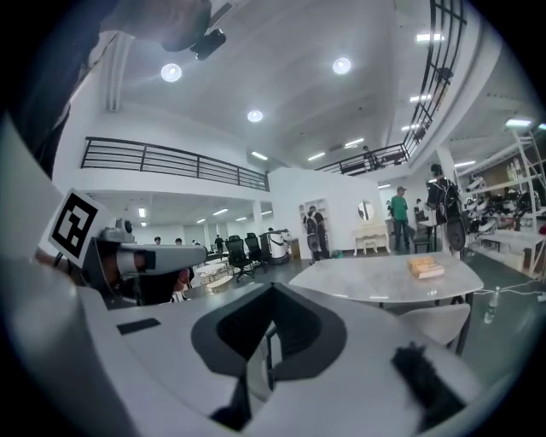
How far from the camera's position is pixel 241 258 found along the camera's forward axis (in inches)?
133.85

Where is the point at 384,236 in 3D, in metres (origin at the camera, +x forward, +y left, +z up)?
(2.870, -2.988, -0.489)

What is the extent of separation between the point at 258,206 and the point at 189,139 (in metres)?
3.279

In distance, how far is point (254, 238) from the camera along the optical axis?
156.36 inches

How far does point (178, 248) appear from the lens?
0.367ft

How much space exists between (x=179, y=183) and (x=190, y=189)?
314 mm

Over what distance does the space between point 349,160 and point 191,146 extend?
616.5 cm

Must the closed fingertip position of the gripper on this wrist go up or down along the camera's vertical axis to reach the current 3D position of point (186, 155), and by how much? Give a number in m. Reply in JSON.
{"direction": "up", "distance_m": 1.878}

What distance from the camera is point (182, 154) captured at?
9.632 feet

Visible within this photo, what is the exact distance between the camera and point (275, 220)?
505.6 cm

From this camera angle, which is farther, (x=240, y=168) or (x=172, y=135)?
(x=240, y=168)

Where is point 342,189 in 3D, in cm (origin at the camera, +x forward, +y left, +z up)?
(370.6, -211.3, 94.9)

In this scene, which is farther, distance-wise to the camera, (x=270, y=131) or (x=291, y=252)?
(x=270, y=131)

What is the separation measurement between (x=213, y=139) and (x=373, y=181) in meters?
5.502

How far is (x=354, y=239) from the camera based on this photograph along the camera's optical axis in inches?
134.14

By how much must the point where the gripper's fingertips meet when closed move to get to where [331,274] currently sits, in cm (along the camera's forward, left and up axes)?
(76.8, -42.8, -36.4)

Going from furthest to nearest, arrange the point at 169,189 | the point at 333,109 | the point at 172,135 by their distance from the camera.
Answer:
the point at 333,109 > the point at 172,135 > the point at 169,189

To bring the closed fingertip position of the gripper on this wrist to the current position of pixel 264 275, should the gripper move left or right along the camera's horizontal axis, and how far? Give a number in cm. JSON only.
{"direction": "left", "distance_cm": 29.7}

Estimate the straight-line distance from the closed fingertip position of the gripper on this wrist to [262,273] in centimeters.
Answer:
358.0

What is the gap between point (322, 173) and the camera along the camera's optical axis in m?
4.044

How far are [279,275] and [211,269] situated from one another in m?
1.706

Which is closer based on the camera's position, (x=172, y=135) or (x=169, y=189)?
(x=169, y=189)

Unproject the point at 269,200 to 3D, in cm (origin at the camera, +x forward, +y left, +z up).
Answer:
(519.5, 26.3, 77.9)

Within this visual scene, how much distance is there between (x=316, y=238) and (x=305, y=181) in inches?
87.17

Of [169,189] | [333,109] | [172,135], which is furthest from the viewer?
[333,109]

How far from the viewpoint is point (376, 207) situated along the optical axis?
316.5 cm

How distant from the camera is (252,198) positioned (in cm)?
448.7
